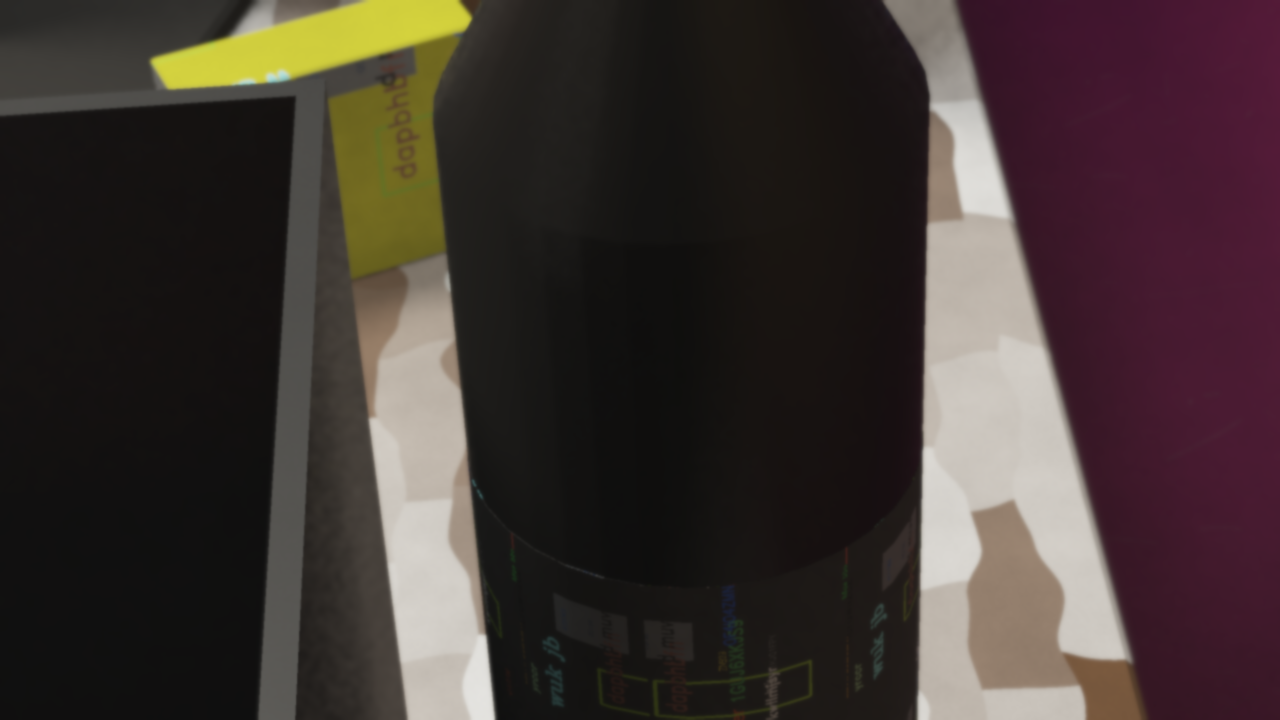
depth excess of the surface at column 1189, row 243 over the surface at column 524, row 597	139.9 centimeters
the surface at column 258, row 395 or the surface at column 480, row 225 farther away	the surface at column 258, row 395
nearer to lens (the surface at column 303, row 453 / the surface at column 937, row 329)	the surface at column 303, row 453
